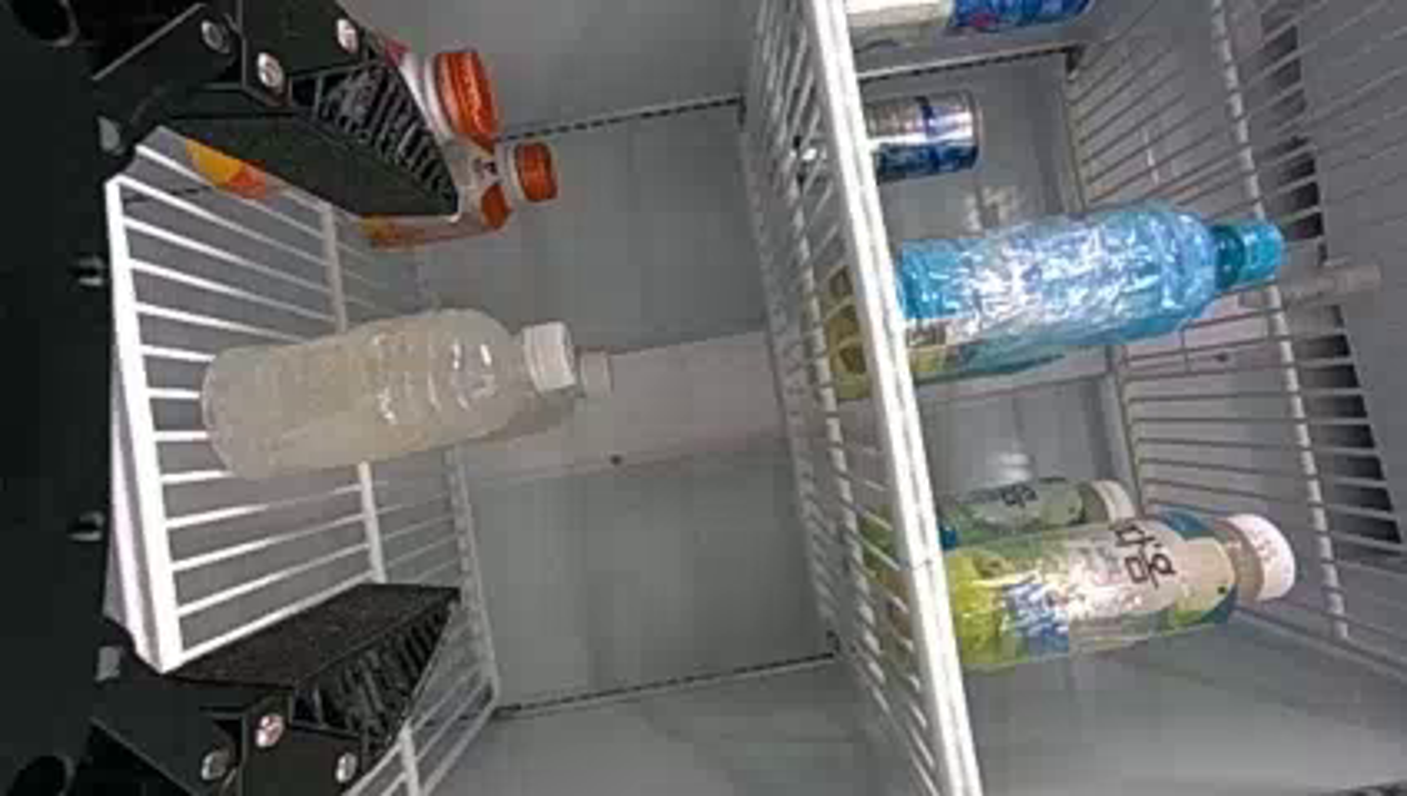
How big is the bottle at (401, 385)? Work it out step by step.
Real span ≈ 15.0 cm
Opposite edges: (208, 423), (573, 353)
Span in the image = √((573 - 208)² + (423 - 353)²) = 372 px
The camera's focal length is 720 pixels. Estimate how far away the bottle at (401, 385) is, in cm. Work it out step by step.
Distance = focal length × real span / span in the image = 720 × 15.0 / 372 = 29.0 cm
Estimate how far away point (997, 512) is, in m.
0.43
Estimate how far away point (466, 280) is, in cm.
60.8
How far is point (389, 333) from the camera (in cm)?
30.7
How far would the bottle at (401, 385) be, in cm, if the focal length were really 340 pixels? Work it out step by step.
Distance = focal length × real span / span in the image = 340 × 15.0 / 372 = 13.7 cm
